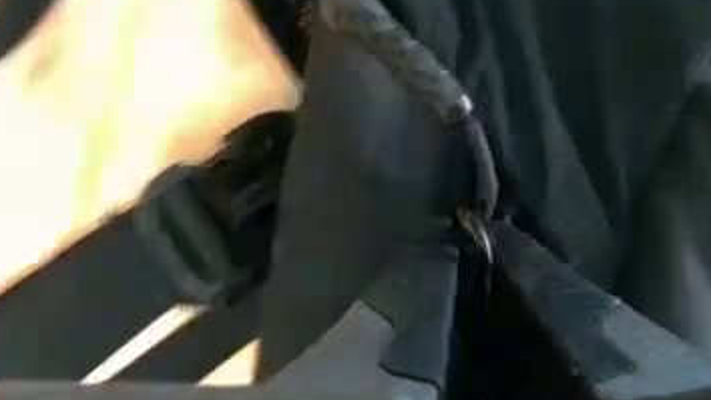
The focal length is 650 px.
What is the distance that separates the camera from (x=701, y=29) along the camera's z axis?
0.174 m

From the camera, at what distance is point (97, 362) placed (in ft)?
0.600

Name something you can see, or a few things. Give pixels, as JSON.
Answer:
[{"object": "small metal ring", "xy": [477, 234]}]

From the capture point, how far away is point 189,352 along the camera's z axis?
191mm

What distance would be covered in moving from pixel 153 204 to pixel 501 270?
0.119 meters

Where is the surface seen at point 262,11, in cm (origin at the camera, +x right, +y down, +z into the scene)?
(-2.5, -5.1, 17.6)

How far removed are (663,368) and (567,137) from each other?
0.127 m

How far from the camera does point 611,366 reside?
0.196 feet

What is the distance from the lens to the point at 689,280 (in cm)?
16.8

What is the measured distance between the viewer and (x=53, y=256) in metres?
0.175

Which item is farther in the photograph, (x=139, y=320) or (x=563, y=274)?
(x=139, y=320)

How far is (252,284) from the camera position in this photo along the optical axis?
0.189 metres

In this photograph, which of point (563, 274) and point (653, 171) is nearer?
point (563, 274)

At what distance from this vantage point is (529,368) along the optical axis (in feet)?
0.240

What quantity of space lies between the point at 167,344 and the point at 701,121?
161mm

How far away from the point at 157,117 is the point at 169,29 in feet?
0.077

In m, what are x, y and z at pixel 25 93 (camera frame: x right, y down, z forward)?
(-0.080, -0.026, 0.165)

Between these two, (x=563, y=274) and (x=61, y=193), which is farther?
(x=61, y=193)
